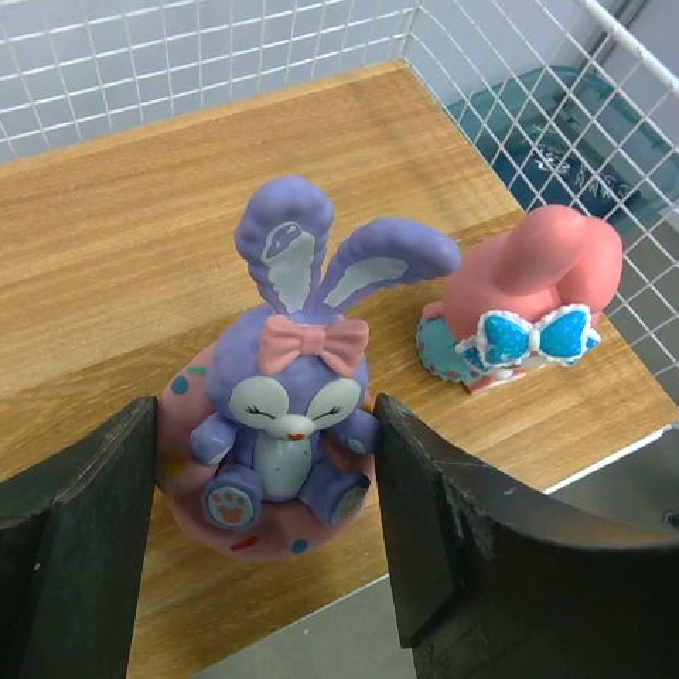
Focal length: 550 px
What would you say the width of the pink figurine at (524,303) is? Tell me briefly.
I'd estimate 37 mm.

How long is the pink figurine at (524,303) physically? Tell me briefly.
66 mm or so.

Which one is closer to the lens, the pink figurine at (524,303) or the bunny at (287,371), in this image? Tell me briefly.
Should be the bunny.

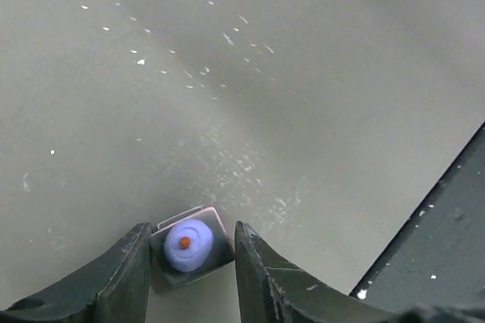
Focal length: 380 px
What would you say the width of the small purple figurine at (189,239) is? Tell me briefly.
I'd estimate 19 mm.

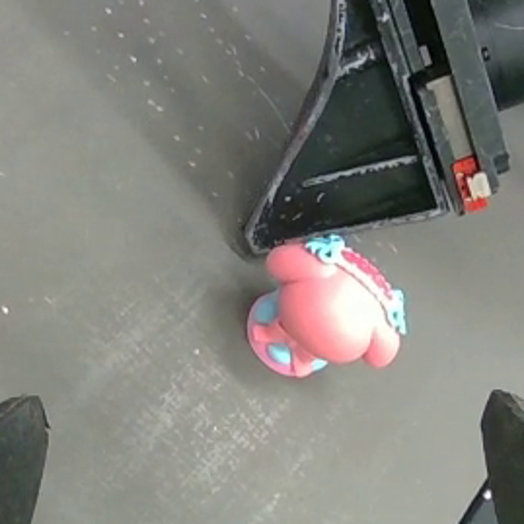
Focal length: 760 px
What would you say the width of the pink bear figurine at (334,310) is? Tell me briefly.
I'd estimate 61 mm.

